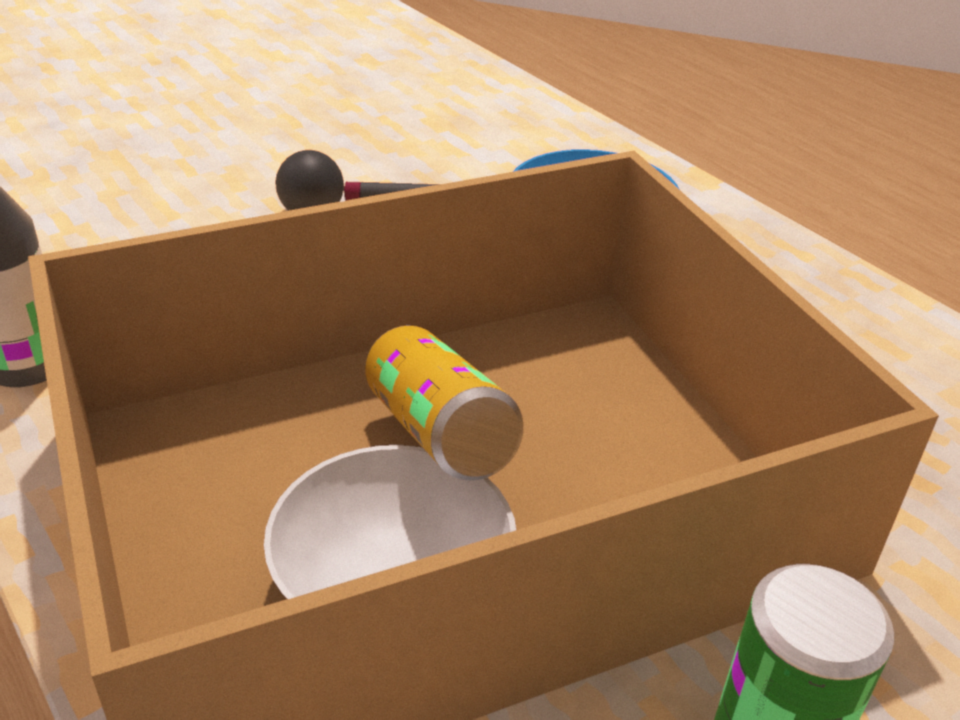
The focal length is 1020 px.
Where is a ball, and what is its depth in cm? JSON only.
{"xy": [308, 180], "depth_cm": 81.9}
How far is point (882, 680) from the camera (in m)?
0.521
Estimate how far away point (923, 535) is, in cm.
60.1
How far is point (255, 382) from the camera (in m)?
0.684
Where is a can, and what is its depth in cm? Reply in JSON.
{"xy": [445, 403], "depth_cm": 53.1}
